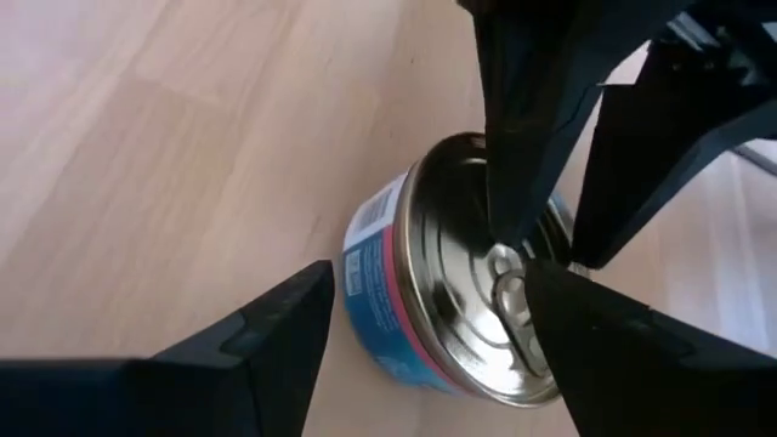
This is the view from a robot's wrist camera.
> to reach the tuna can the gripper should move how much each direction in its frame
right by 0.3 cm; down by 0.5 cm; back by 0.0 cm
